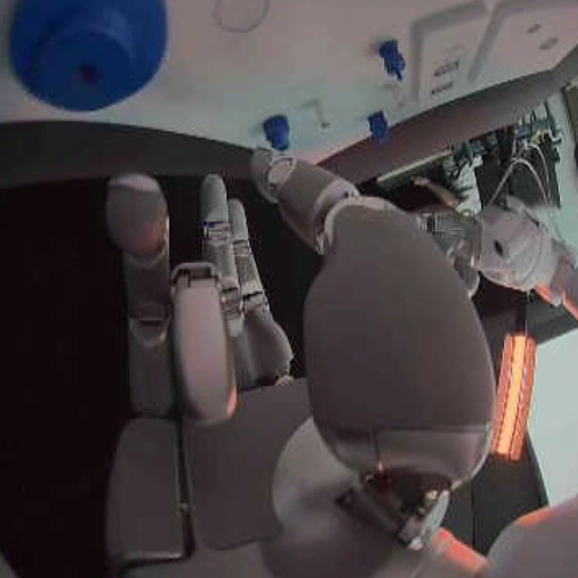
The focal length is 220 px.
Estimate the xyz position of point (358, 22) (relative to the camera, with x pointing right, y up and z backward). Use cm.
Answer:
(3.7, 11.3, -7.8)

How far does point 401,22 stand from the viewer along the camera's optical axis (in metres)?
0.079

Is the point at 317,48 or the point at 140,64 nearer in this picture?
the point at 140,64

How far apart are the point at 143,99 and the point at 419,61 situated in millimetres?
188

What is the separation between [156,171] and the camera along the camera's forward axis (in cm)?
17.6

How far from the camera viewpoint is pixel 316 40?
0.088 metres

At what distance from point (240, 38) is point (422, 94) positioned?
0.186 m

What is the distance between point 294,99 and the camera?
14.0cm

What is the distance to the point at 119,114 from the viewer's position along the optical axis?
0.277ft

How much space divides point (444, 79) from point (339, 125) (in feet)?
0.381

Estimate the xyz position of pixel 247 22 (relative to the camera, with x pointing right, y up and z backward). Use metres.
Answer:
(-0.020, 0.093, -0.067)

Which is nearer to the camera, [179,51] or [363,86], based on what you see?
[179,51]

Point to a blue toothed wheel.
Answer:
(87, 25)

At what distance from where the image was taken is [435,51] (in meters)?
0.096

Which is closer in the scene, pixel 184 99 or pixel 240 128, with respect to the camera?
pixel 184 99

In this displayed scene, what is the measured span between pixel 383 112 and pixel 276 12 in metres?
0.181

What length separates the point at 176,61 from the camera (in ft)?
0.242

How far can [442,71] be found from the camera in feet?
0.390
